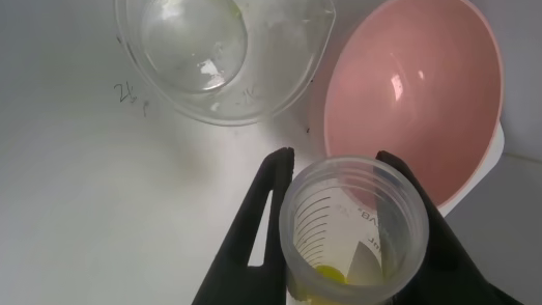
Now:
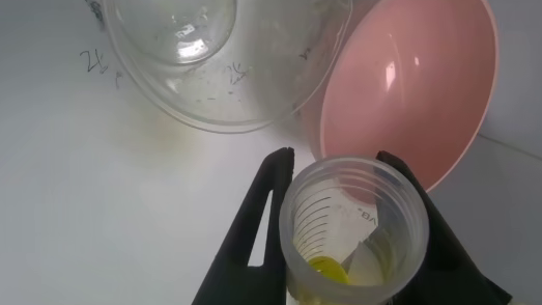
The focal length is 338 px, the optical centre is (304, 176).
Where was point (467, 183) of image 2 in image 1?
[501, 205]
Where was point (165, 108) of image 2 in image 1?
[187, 132]
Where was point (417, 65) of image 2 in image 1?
[422, 79]
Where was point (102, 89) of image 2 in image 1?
[132, 117]
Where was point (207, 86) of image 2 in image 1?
[224, 111]
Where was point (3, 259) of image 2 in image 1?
[44, 275]
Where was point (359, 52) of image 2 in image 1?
[364, 72]
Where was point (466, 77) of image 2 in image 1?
[472, 86]
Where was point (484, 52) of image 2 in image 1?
[485, 59]
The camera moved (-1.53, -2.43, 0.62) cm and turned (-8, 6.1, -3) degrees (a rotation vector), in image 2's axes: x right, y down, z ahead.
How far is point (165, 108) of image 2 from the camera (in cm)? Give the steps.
In image 1: (187, 132)
Lens distortion: small
With the camera's turn undone = (187, 132) rotated by (8, -6.1, 3) degrees = (145, 72)
Disparity in y = 72 - 108 = -36 px
Pixels from centre = 72 - 176 = -104 px
Depth = (focal length * move down - pixels from centre * move ahead) / disparity = (338 * (-2.43) - (-104) * 0.62) / (-36) = (-821.34 - (-64.48)) / (-36) = -756.86 / (-36) = 21.0 cm
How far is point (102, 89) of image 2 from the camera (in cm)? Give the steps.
In image 1: (132, 117)
Lens distortion: small
With the camera's turn undone = (132, 117) rotated by (8, -6.1, 3) degrees = (81, 50)
Disparity in y = 50 - 89 = -39 px
Pixels from centre = 50 - 176 = -126 px
Depth = (focal length * move down - pixels from centre * move ahead) / disparity = (338 * (-2.43) - (-126) * 0.62) / (-39) = (-821.34 - (-78.12)) / (-39) = -743.22 / (-39) = 19.1 cm
